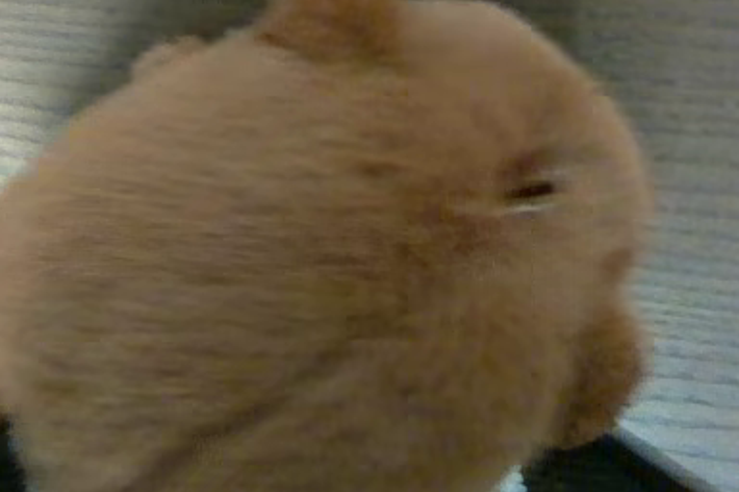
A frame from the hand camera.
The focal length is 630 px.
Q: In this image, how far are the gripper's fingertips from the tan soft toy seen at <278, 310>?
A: Approx. 27 millimeters.
